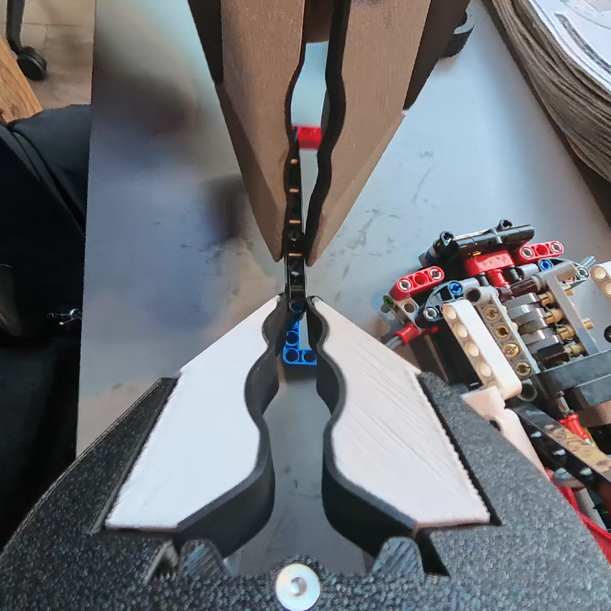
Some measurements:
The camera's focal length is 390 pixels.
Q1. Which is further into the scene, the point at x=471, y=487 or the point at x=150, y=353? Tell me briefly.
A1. Looks like the point at x=150, y=353.

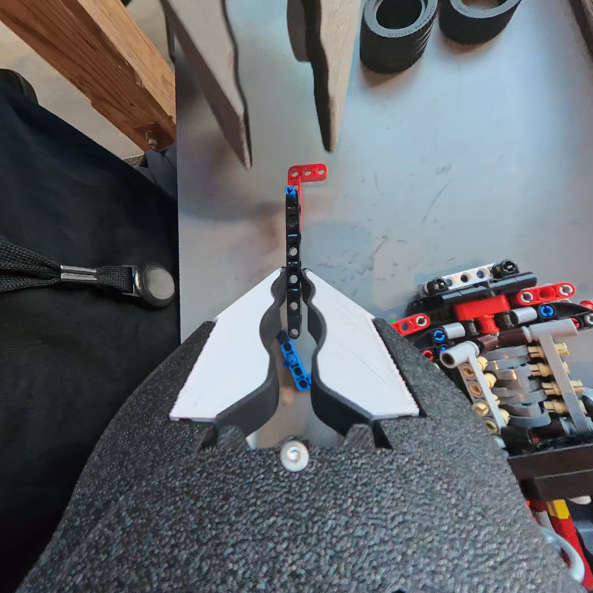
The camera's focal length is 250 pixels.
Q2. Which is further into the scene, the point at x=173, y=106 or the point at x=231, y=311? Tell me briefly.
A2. Looks like the point at x=173, y=106.

